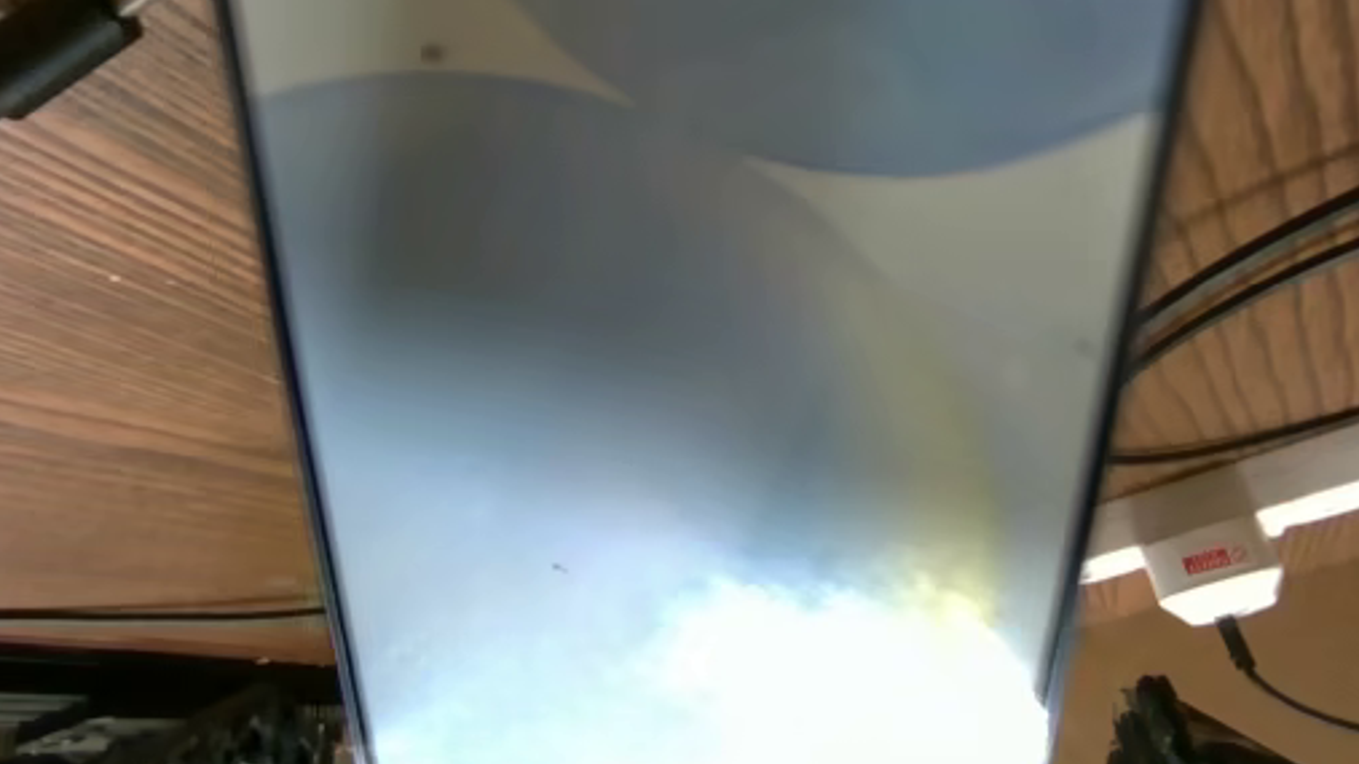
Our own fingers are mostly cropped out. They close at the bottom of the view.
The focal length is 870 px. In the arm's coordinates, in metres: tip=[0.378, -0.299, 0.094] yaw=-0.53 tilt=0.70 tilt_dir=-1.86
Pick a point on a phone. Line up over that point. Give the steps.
Phone: pixel (706, 194)
Going straight down, the gripper lands at: (714, 733)
Gap right in the picture ≈ 0.006 m
Gap up in the picture ≈ 0.047 m
Picture right, in the arm's axes = (cos(yaw), sin(yaw)) = (cos(-0.53), sin(-0.53)) = (0.863, -0.506)
Picture up, in the arm's axes = (-sin(yaw), cos(yaw)) = (0.506, 0.863)
Move = gap right * picture right + gap up * picture up = 0.006 * (0.863, -0.506) + 0.047 * (0.506, 0.863) = (0.029, 0.038) m
Goal = tip + move = (0.378, -0.299) + (0.029, 0.038) = (0.407, -0.261) m
Length of the move = sqrt(0.029^2 + 0.038^2) = 0.048 m
Lined up to begin with (within 0.02 m)? 0.048 >= 0.02, so no
